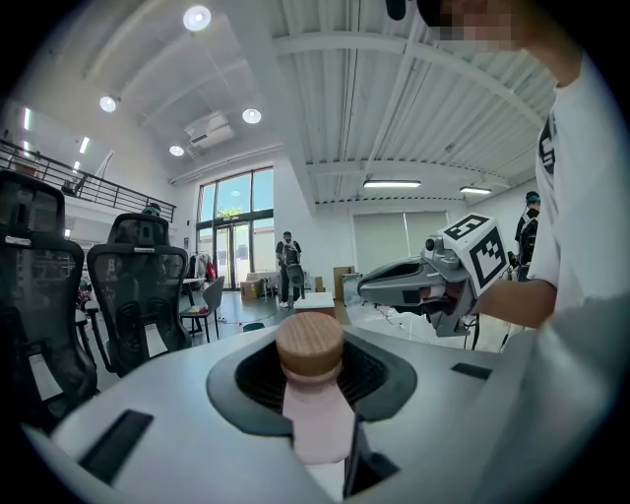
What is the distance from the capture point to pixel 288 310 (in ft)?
8.879

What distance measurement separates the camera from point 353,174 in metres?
2.653

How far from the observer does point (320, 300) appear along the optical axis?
5.131 feet

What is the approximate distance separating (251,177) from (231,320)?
14.437ft

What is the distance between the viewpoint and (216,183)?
4613mm

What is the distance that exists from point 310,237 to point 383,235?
82.28 inches

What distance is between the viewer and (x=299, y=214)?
13.668 feet

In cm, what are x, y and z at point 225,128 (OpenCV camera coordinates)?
(-248.7, -360.5, 319.6)

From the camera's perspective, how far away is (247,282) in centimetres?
366.0

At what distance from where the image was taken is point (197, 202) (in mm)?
4503

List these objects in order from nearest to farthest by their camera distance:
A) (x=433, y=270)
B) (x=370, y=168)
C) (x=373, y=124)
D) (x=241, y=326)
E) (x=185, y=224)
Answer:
(x=433, y=270)
(x=373, y=124)
(x=241, y=326)
(x=370, y=168)
(x=185, y=224)

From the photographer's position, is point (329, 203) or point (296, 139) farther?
point (329, 203)

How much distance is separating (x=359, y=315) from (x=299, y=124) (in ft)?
10.840

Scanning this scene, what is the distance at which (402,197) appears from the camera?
12.427 ft

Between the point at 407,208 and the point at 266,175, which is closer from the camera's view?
the point at 407,208

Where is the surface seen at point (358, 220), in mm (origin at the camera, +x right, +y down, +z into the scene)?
(1340, -929, 4074)

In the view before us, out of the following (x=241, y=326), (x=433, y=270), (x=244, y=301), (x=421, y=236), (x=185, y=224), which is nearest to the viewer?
(x=433, y=270)

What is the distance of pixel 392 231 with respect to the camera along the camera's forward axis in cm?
398.0

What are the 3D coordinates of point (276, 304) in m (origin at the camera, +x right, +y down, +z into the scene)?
(-0.787, 1.155, 3.131)

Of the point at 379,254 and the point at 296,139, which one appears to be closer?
the point at 296,139

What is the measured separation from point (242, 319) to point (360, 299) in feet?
8.671

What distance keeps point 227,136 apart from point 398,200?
556.6cm

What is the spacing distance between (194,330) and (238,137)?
17.175ft
